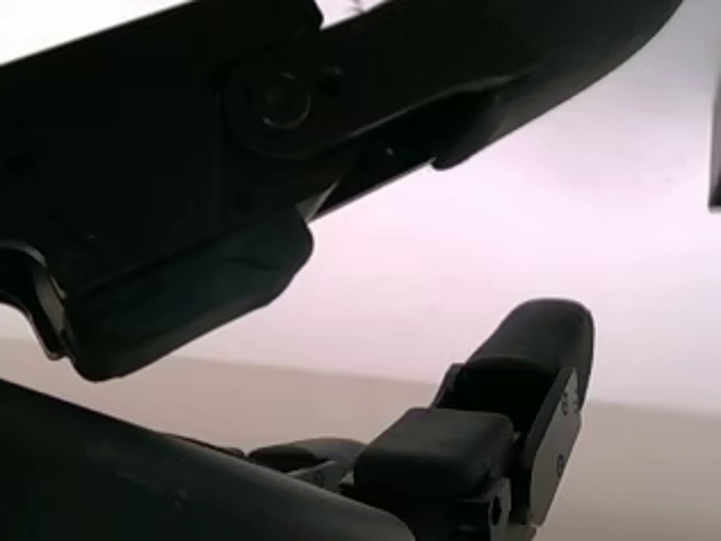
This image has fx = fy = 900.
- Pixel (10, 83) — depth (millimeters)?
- 78 mm
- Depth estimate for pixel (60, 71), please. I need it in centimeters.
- 8.0 cm
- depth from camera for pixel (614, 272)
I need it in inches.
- 18.1 in
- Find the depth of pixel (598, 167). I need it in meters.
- 0.347 m
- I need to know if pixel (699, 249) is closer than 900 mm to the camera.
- yes
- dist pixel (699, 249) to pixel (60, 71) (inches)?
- 15.0 in
